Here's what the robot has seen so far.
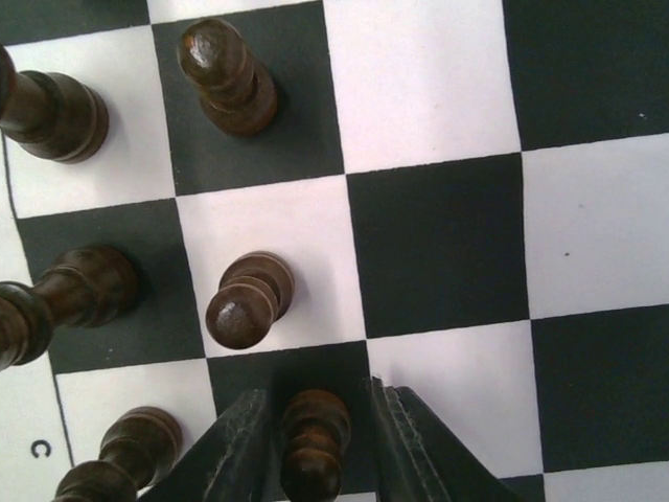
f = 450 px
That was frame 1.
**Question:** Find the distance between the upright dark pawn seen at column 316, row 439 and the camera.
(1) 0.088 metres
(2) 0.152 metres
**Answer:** 1

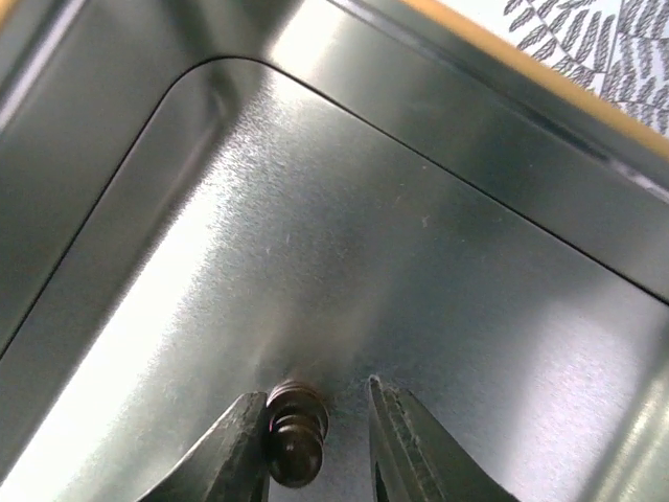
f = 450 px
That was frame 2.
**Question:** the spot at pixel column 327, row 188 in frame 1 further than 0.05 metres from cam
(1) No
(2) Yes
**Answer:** 2

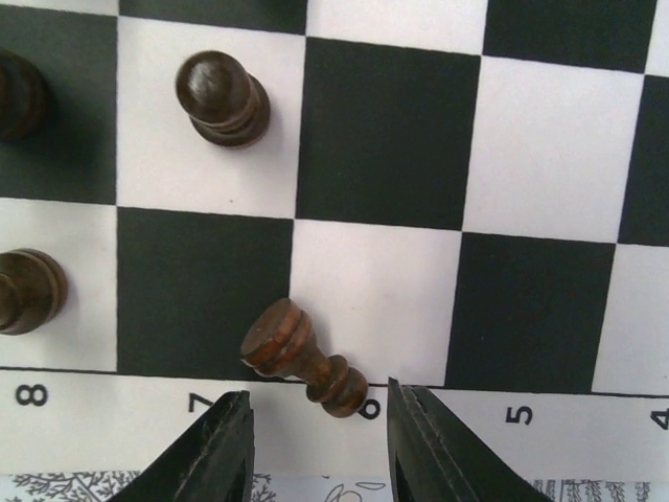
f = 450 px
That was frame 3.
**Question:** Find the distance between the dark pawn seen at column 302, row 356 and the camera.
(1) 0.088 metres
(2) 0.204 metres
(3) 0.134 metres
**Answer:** 1

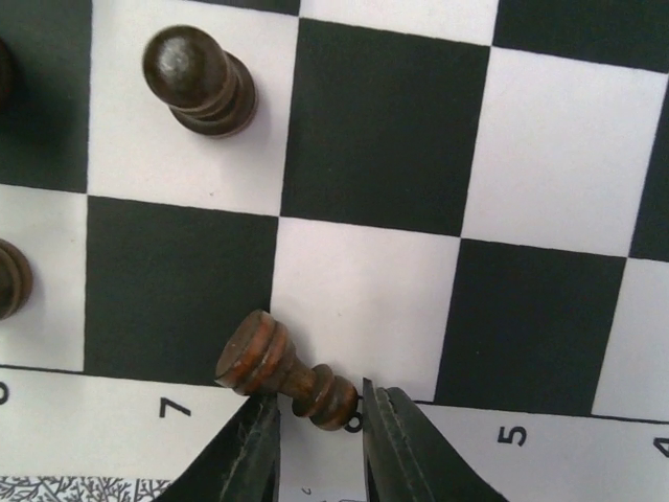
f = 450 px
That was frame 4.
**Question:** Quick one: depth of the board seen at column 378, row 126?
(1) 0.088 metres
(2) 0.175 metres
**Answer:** 1

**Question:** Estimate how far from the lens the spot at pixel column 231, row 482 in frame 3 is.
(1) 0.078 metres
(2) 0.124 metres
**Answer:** 1

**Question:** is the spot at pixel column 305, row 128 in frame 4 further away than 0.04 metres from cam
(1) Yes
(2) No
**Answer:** 1

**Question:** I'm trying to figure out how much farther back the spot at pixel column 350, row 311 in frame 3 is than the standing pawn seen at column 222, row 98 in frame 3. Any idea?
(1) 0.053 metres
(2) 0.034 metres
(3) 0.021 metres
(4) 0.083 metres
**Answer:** 2

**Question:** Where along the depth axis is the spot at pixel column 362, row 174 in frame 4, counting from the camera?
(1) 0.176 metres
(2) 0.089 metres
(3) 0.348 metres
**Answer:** 2

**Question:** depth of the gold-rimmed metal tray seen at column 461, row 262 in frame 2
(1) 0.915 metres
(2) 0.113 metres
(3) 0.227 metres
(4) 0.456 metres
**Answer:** 2

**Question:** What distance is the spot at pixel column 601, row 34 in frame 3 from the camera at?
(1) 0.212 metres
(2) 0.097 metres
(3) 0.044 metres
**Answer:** 2

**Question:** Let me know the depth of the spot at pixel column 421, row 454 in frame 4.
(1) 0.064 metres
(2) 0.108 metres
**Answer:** 1

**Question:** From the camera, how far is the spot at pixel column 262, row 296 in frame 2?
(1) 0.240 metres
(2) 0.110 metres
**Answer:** 2

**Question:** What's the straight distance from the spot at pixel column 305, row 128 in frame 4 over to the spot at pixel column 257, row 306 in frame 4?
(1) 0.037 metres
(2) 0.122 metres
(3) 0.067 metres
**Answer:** 1

